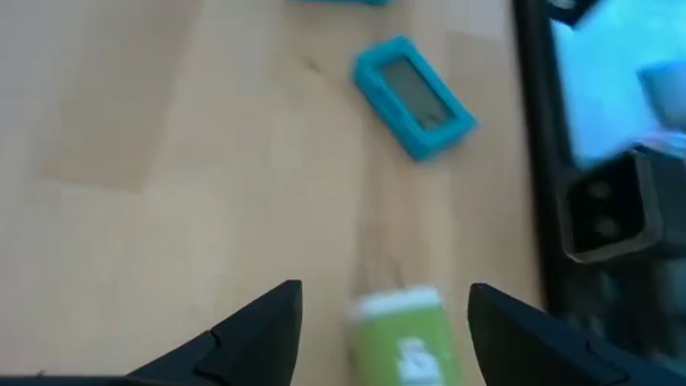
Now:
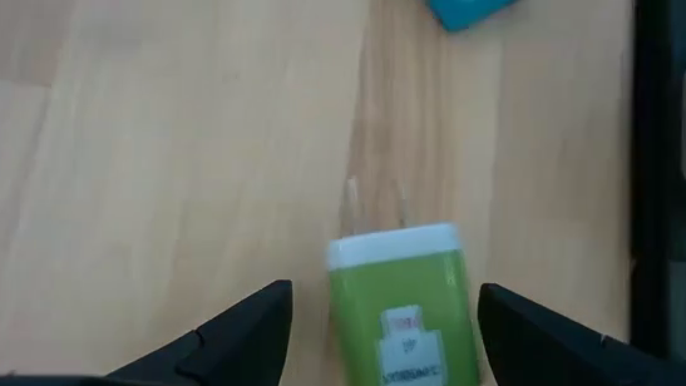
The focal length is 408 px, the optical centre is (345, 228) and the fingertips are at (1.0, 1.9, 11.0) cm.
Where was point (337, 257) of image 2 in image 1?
[359, 309]
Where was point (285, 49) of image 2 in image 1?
[308, 169]
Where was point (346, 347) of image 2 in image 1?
[374, 368]
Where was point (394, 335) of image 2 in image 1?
[409, 357]
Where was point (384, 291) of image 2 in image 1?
[397, 331]
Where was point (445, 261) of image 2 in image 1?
[434, 311]
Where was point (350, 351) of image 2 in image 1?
[377, 370]
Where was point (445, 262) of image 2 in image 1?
[434, 312]
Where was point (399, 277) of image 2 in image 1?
[406, 321]
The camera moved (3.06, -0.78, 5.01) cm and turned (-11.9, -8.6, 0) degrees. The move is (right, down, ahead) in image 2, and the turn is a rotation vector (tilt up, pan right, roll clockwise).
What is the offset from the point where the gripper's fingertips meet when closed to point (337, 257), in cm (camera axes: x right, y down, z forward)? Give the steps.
Match in image 1: (359, 309)
Lens distortion: small
Corrected for the turn = (359, 309) rotated by (11.9, 8.6, 0) degrees = (420, 224)
Shift in x = 420 - 337 = 83 px
Pixels from centre = 420 - 345 = 75 px
Depth = (focal length * move right - pixels from centre * move ahead) / shift = (408 * 3.06 - 75 * 5.01) / 83 = (1248.48 - 375.75) / 83 = 872.73 / 83 = 10.5 cm
Right of the camera = (x - centre x) * depth / focal length = (337 - 345) * 10.5 / 408 = -0.2 cm
Down from the camera = (y - centre y) * depth / focal length = (257 - 228) * 10.5 / 408 = 0.7 cm
Offset = (right, down, depth) - fingertips = (-0.2, 0.7, 10.5) - (1.0, 1.9, 11.0) = (-1.2, -1.2, -0.5) cm
Between the fingers? maybe
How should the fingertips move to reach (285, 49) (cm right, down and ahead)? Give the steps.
Match in image 1: (308, 169)
Lens distortion: small
Corrected for the turn = (308, 169) rotated by (11.9, 8.6, 0) degrees = (369, 79)
Shift in x = 369 - 285 = 84 px
Pixels from centre = 369 - 345 = 24 px
Depth = (focal length * move right - pixels from centre * move ahead) / shift = (408 * 3.06 - 24 * 5.01) / 84 = (1248.48 - 120.24) / 84 = 1128.24 / 84 = 13.4 cm
Right of the camera = (x - centre x) * depth / focal length = (285 - 345) * 13.4 / 408 = -2.0 cm
Down from the camera = (y - centre y) * depth / focal length = (49 - 228) * 13.4 / 408 = -5.9 cm
Offset = (right, down, depth) - fingertips = (-2.0, -5.9, 13.4) - (1.0, 1.9, 11.0) = (-3.0, -7.8, 2.4) cm
Between the fingers? no
